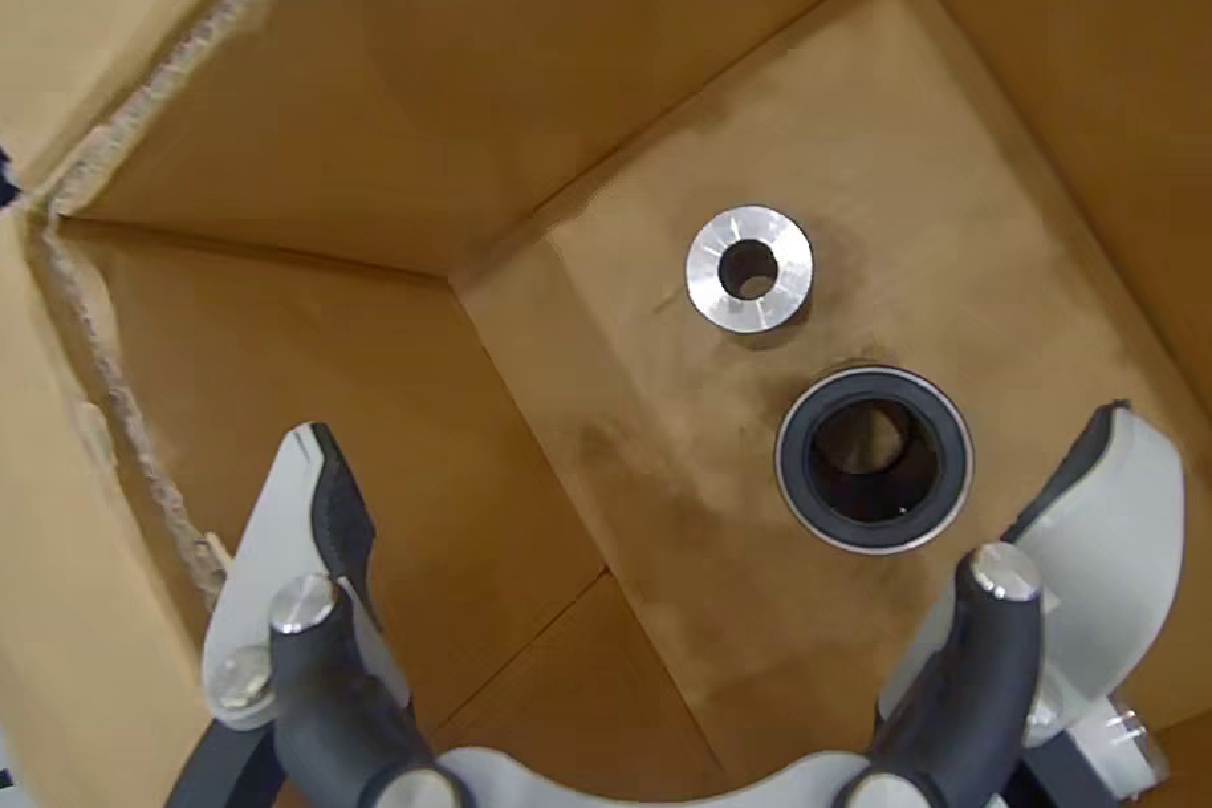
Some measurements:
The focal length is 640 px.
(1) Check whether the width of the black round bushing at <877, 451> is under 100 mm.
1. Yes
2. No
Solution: 1
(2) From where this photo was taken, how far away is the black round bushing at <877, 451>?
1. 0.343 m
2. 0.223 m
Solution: 2
